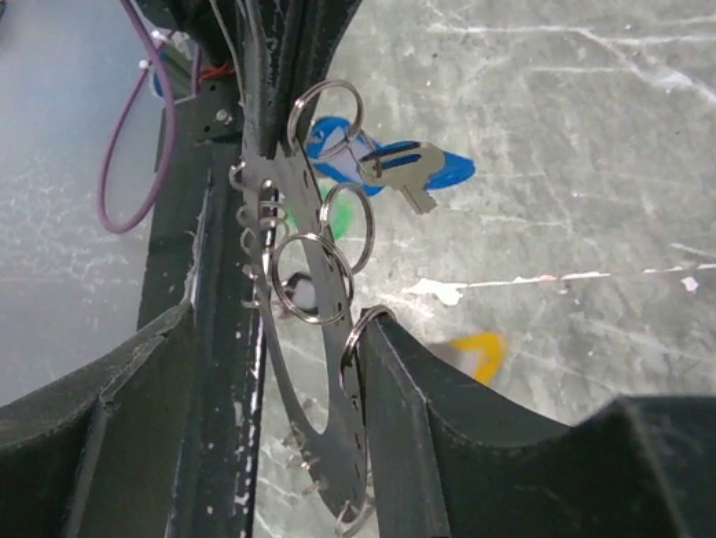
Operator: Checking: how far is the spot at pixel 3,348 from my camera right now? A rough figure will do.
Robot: about 53 cm
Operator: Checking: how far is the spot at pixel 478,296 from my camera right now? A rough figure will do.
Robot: about 37 cm
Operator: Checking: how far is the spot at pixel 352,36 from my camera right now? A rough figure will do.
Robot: about 46 cm
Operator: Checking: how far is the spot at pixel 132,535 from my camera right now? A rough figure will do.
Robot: about 9 cm
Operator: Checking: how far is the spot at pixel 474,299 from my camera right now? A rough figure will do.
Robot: about 37 cm
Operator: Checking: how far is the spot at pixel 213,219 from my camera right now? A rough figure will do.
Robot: about 46 cm
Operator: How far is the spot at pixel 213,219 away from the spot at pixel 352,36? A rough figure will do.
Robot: about 18 cm
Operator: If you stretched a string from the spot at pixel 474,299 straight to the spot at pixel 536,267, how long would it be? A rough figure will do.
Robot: about 4 cm
